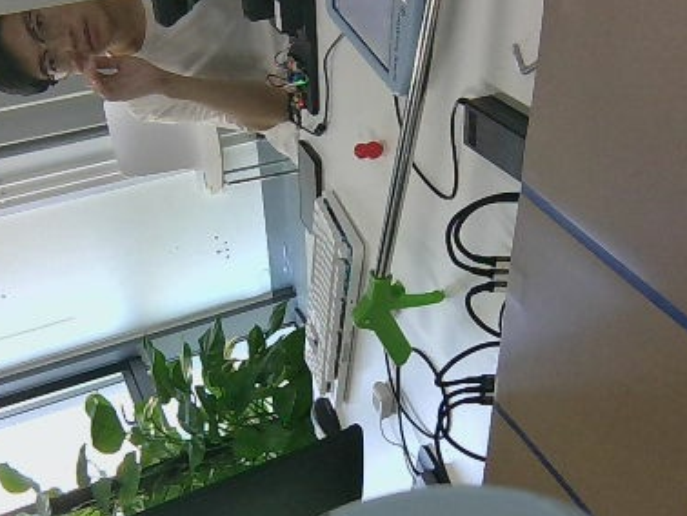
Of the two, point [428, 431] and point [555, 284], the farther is point [428, 431].
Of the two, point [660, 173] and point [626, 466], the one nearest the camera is point [660, 173].
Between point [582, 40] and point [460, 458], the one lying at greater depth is point [460, 458].
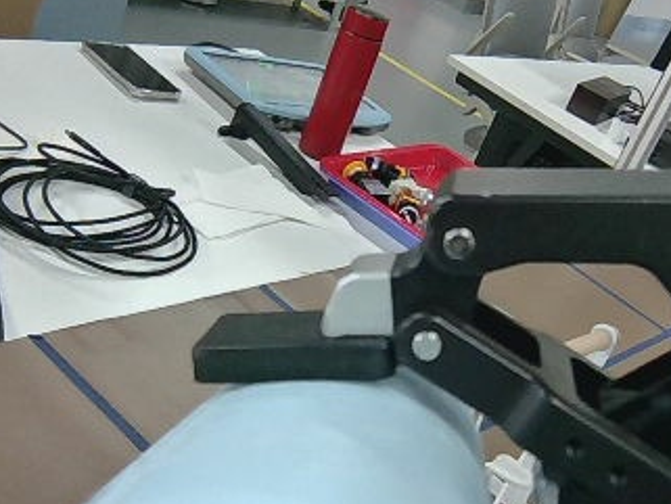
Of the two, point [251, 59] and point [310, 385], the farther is point [251, 59].
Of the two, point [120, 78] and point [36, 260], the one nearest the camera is point [36, 260].
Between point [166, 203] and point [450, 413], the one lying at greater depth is point [166, 203].
